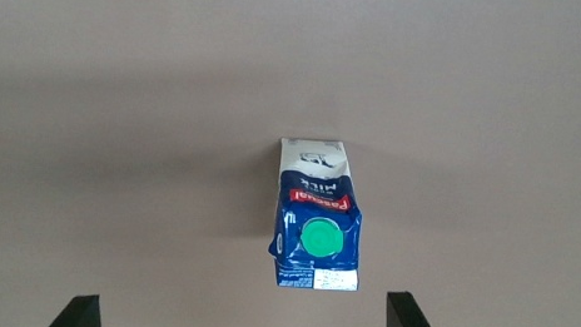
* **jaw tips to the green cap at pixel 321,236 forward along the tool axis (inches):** 9.3
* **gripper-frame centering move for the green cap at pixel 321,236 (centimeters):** right by 5.1, down by 6.1
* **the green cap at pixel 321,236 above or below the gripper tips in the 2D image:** above
